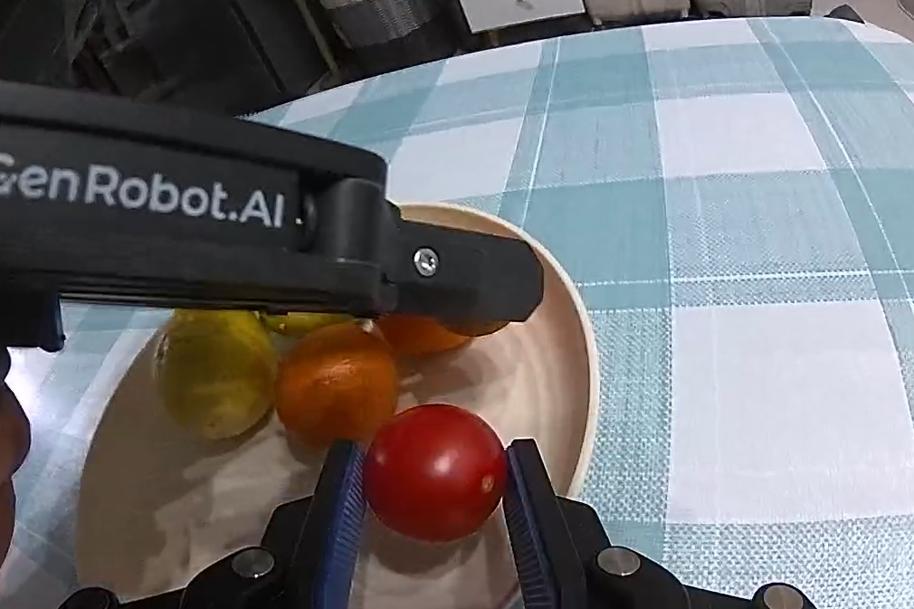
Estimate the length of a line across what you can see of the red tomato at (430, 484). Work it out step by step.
True size ≈ 3.1 cm
Edges: (410, 536), (461, 408)
Apparent size = √((461 - 410)² + (536 - 408)²) = 138 px
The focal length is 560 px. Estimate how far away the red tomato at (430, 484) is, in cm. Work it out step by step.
Distance from the camera = focal length · true size / apparent size = 560 · 3.1 / 138 = 12.6 cm
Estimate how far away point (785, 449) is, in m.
0.128
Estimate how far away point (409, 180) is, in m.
0.291
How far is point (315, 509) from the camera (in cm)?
9.3
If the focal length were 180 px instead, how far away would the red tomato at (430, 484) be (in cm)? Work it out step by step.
Distance from the camera = focal length · true size / apparent size = 180 · 3.1 / 138 = 4.0 cm
